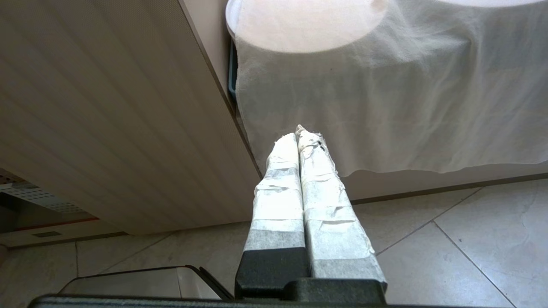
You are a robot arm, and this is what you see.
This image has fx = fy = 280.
Q: Estimate the camera's range to the draped cloth seen at <385, 98>.
A: 41.2 centimetres
Q: Can you tell me which is farther away, point <467, 255> or point <429, 45>?
A: Point <467, 255>
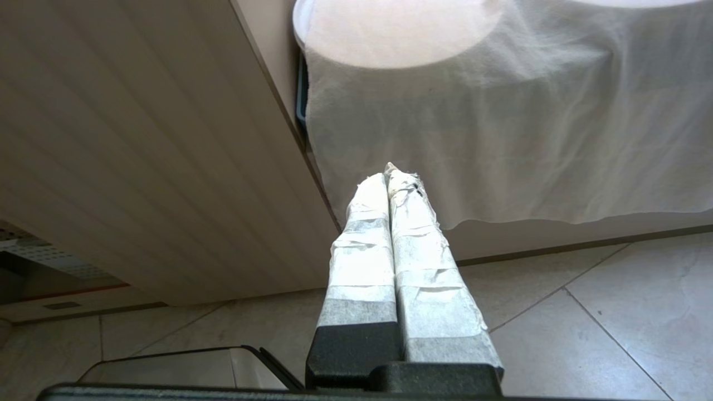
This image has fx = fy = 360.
Q: Estimate the camera's range to the tiled floor seen at <585, 311>.
A: 66.2 centimetres
Q: Can you tell me which is farther away, point <607, 268> or point <29, 122>?
A: Point <607, 268>
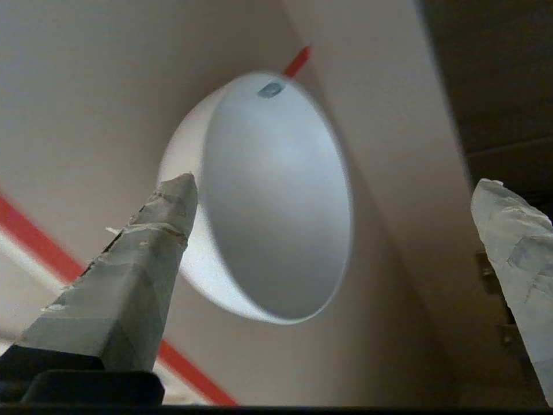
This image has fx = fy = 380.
Q: Estimate the camera's range to point <66, 221>.
A: 16.4 centimetres
Q: Can you tell me which is farther away, the bowl seen at <277, 201> or point <49, 265>?
A: The bowl seen at <277, 201>
